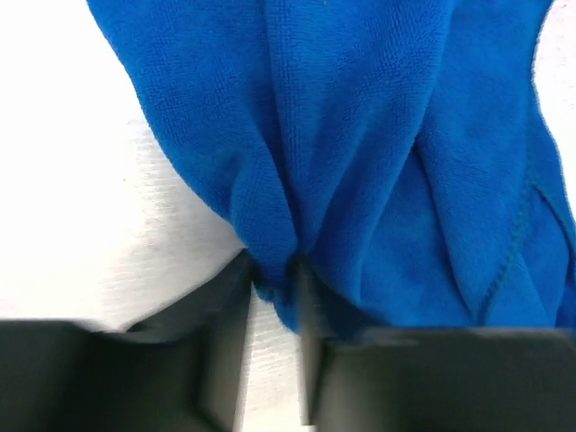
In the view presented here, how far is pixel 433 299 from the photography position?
0.194 m

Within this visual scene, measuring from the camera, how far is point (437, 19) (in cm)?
14.2

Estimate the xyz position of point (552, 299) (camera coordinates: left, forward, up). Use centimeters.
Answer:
(-15.5, 21.3, -4.9)

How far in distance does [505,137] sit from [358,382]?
0.583 ft

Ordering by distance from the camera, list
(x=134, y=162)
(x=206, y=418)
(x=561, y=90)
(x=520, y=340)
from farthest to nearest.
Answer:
(x=561, y=90) > (x=134, y=162) > (x=206, y=418) > (x=520, y=340)

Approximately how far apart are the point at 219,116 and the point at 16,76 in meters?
0.081

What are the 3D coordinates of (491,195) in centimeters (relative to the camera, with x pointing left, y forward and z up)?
(-10.0, 18.0, 1.0)

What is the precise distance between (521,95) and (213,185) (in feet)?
0.515

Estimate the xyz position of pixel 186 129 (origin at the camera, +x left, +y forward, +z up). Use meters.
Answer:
(0.038, 0.136, 0.032)

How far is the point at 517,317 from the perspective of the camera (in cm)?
19.6

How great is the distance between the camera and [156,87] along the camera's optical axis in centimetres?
13.1

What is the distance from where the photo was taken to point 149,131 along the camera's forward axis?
156mm

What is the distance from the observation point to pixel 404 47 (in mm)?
142

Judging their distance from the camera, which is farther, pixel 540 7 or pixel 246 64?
pixel 540 7

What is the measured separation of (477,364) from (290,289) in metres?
0.120

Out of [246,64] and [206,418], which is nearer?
[206,418]

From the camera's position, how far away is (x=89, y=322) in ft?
0.575

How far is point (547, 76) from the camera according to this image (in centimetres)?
19.4

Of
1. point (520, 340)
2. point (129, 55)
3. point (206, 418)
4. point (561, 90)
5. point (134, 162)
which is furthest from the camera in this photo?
point (561, 90)

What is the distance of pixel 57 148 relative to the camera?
0.491ft

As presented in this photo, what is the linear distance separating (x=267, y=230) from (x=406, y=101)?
76mm

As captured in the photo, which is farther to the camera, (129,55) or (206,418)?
(129,55)

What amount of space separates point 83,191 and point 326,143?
106 millimetres
